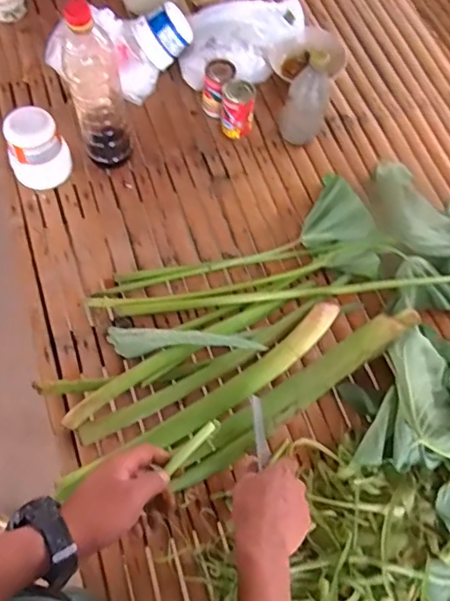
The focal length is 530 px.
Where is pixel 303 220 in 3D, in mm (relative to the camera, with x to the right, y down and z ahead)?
(126, -128, 848)

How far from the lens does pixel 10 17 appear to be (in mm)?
1012

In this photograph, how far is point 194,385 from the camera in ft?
2.39

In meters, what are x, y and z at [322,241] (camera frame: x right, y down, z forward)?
(0.151, -0.092, 0.825)

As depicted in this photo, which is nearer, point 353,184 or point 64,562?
point 64,562

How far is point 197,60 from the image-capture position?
0.94m

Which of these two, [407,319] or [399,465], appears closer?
[399,465]

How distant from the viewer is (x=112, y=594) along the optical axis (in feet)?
2.09

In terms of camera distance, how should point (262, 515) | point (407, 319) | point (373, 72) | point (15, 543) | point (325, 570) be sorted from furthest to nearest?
point (373, 72) > point (407, 319) > point (325, 570) > point (262, 515) > point (15, 543)

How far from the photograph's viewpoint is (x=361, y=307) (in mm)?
806

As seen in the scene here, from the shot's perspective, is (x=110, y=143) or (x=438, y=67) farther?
(x=438, y=67)

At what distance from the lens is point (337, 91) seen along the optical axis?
0.96 m

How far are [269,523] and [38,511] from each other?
9.20 inches

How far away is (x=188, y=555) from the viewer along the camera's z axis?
654mm

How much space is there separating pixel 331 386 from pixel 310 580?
0.24 m

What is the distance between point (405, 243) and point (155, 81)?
0.52 m

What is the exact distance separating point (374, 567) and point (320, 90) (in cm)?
67.5

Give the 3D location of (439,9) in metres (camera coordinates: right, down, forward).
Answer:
(0.744, -1.012, 1.847)

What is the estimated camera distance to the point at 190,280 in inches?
31.89

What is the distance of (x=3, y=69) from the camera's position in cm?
100.8

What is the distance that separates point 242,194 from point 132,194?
183 millimetres

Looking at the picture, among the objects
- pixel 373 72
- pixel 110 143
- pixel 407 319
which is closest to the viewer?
pixel 407 319

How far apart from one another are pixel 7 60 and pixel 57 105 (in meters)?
0.15
